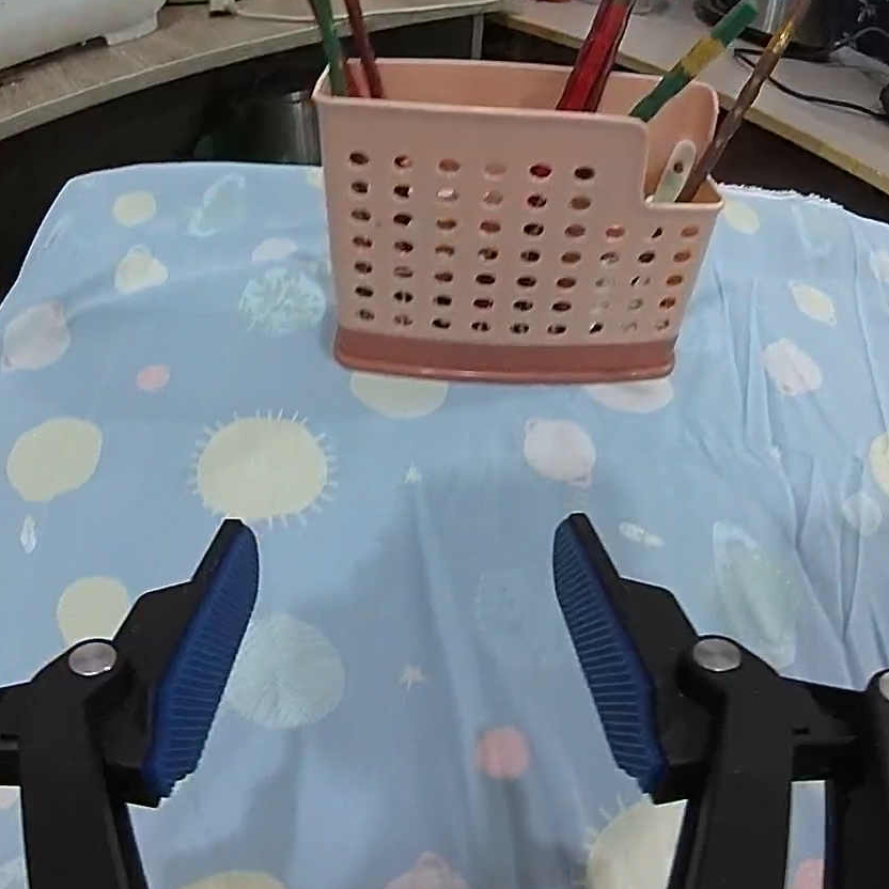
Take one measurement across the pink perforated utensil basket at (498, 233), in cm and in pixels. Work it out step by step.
True size: about 16.1 cm
Edge pixels: (513, 382), (519, 64)
Apparent size = sqrt((519 - 513)^2 + (382 - 64)^2) = 318 px
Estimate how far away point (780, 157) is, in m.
0.64
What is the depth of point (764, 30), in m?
0.80
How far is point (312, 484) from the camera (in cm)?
29.2
